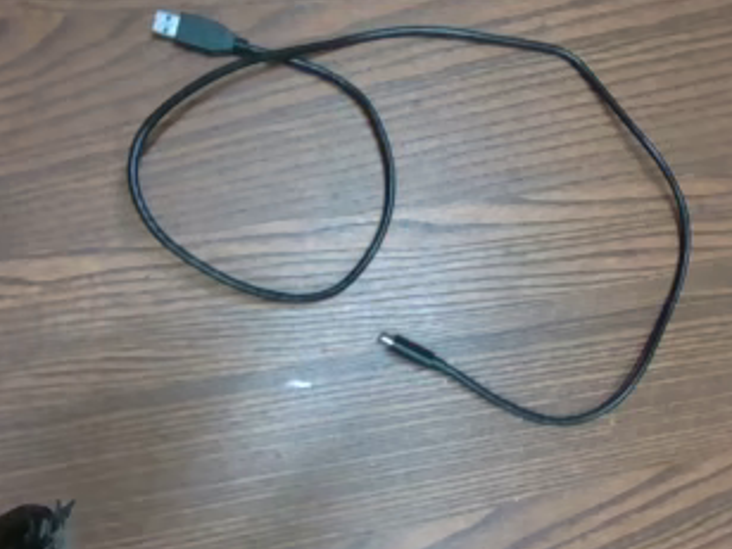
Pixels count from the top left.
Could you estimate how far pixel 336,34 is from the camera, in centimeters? 42.9 centimeters
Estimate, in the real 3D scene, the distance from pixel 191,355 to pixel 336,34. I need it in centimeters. 18.9 centimeters
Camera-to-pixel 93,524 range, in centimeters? 37.2 centimeters
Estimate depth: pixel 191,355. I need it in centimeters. 39.0 centimeters
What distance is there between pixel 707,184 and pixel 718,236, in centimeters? 3.3 centimeters
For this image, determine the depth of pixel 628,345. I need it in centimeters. 42.5 centimeters
